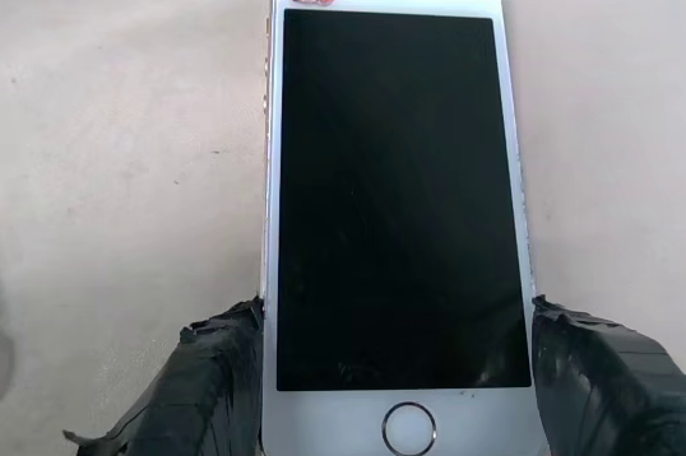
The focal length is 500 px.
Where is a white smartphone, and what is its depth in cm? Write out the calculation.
Pixel: (397, 280)
Endpoints: (267, 229), (525, 229)
Span in the image = 525 - 267 = 258 px
Actual span ≈ 5.5 cm
Distance = focal length * actual span / span in the image = 500 * 5.5 / 258 = 10.7 cm
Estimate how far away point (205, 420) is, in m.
0.063
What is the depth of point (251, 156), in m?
0.114
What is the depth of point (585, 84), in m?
0.124
